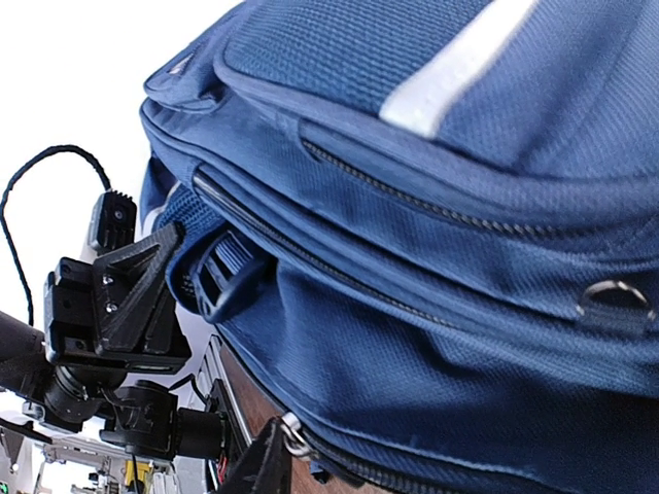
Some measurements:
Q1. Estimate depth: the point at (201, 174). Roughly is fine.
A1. 12cm

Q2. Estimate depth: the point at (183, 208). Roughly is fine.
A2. 18cm

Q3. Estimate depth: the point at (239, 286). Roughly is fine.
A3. 14cm

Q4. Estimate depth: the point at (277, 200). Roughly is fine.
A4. 9cm

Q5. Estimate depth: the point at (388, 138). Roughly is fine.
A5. 6cm

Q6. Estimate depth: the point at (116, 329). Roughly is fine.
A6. 16cm

